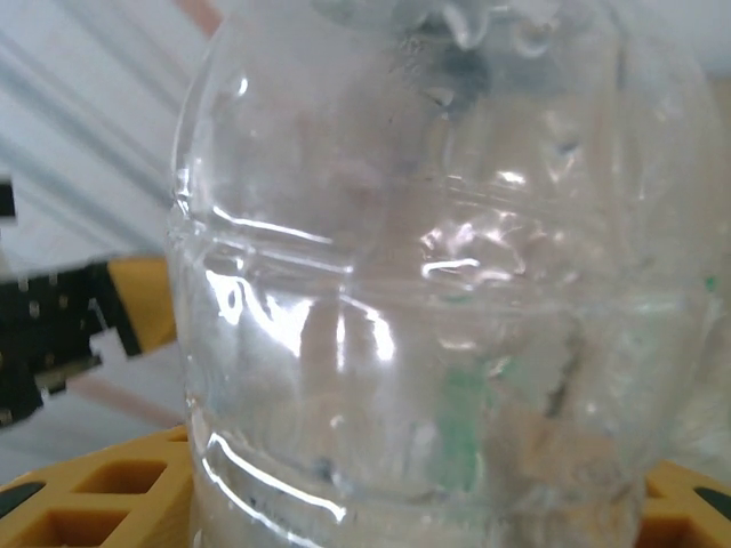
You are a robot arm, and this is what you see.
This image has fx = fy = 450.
### Which is closest to the camera between pixel [74, 285] and pixel [59, 445]? Answer in a sentence.
Of pixel [74, 285] and pixel [59, 445], nearest the camera position is pixel [74, 285].

### Please determine whether pixel [59, 19] is closer to the camera than pixel [111, 434].
Yes

### how far apart pixel [26, 224] and pixel [525, 259]
Answer in a sentence.
A straight line from pixel [26, 224] to pixel [525, 259] would be 25.0 inches long.

### Is pixel [504, 267] in excess of 11 inches from the lens?
No

### please estimate depth for pixel [525, 259]
Answer in a sentence.
Measured from the camera, pixel [525, 259] is 6.7 inches away.

### distance camera pixel [26, 224]
Answer in a sentence.
The estimated depth of pixel [26, 224] from the camera is 22.4 inches.

### what is distance between pixel [74, 285] and pixel [504, 267]
Answer in a sentence.
In the real scene, pixel [74, 285] and pixel [504, 267] are separated by 9.4 inches, point to point.

